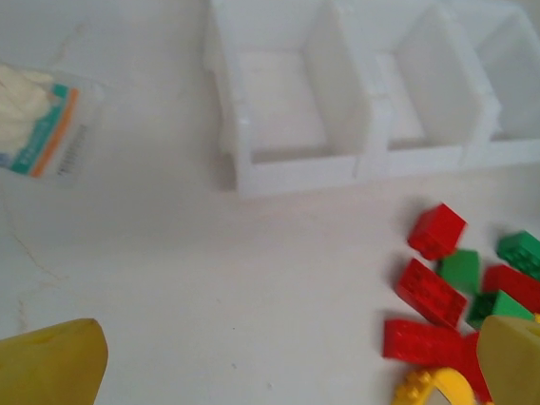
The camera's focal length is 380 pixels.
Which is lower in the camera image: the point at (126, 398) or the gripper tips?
the point at (126, 398)
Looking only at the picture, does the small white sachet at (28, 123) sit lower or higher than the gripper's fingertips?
higher
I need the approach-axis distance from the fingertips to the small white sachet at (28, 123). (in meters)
0.217
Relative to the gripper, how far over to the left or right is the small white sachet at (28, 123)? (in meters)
0.205 to the left
